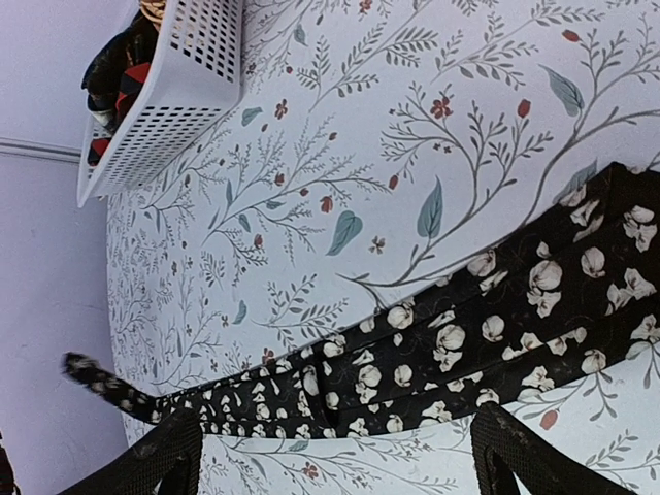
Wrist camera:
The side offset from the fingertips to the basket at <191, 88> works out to 12 cm left.
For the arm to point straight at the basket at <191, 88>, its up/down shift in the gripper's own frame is 10 cm up.
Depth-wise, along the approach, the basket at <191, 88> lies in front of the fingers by 23 cm.
